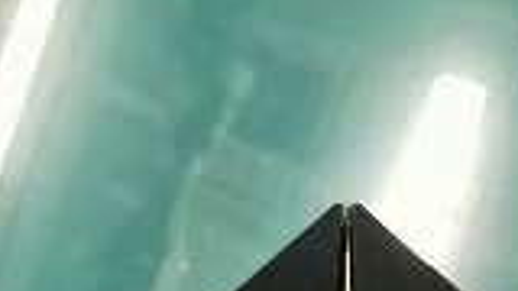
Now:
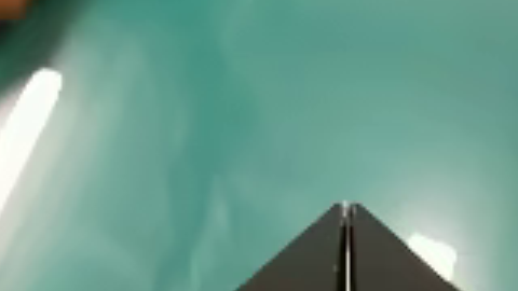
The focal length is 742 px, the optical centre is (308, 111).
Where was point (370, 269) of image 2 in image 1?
on the gripper
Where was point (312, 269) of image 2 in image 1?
on the gripper
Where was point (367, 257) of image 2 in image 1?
on the gripper
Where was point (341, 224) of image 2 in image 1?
on the gripper
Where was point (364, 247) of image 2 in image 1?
on the gripper
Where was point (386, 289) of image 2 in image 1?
on the gripper
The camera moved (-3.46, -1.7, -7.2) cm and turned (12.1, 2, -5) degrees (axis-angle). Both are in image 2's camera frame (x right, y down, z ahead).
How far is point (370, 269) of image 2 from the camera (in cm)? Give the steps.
Match in image 1: it moves with the camera, so can't triangulate
Depth by eye ≈ 13.0 cm
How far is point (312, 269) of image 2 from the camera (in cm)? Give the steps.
Match in image 1: it moves with the camera, so can't triangulate
Depth by eye ≈ 13.0 cm
